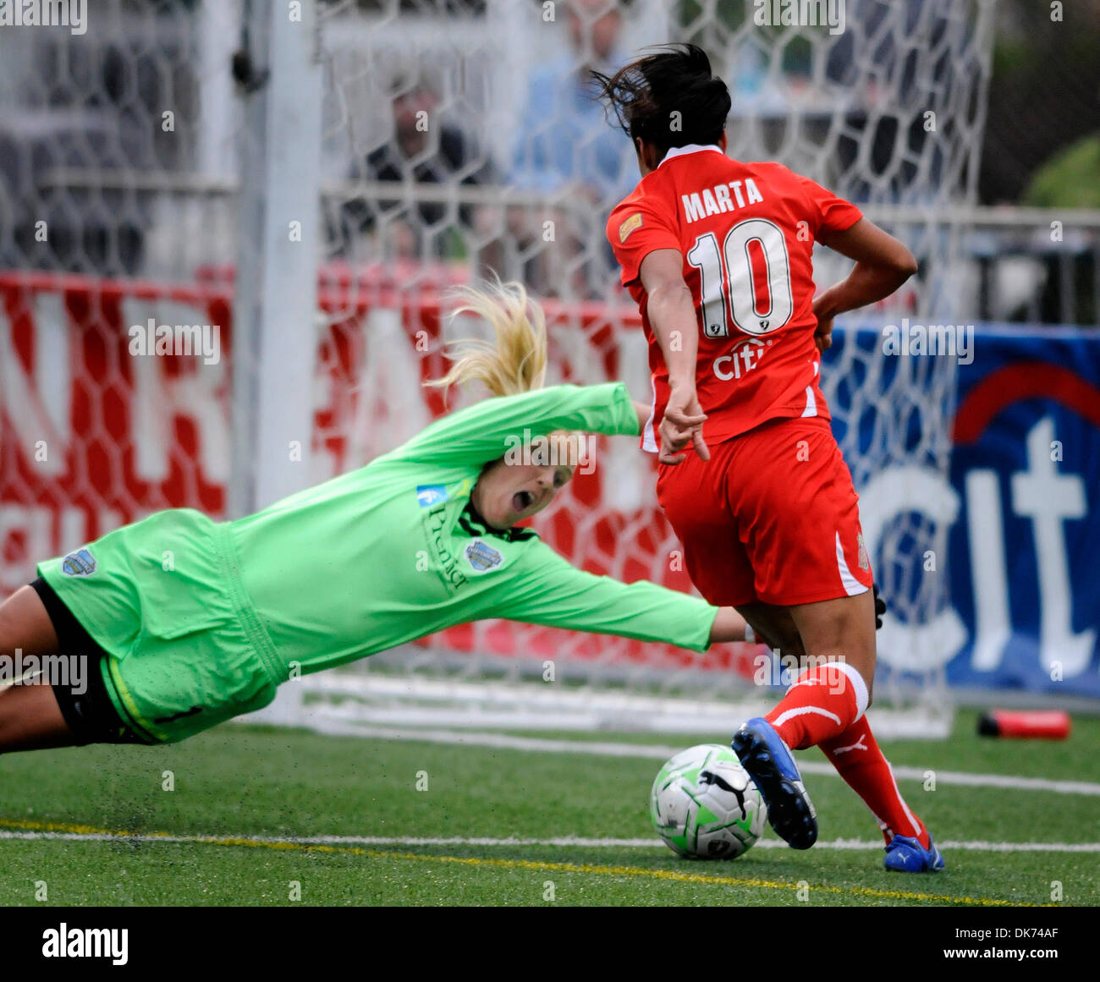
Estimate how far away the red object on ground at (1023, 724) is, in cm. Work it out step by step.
Opposite edges: (976, 725), (1070, 725)
Real size ≈ 38.3 cm
Apparent size = 1070 - 976 = 94 px
Focal length ≈ 3110 px
Distance = focal length · real size / apparent size = 3110 · 38.3 / 94 = 1267.2 cm
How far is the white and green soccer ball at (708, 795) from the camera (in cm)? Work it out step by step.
Opposite edges: (649, 808), (766, 808)
Real size ≈ 29.3 cm
Apparent size = 766 - 649 = 117 px
Distance = focal length · real size / apparent size = 3110 · 29.3 / 117 = 778.8 cm
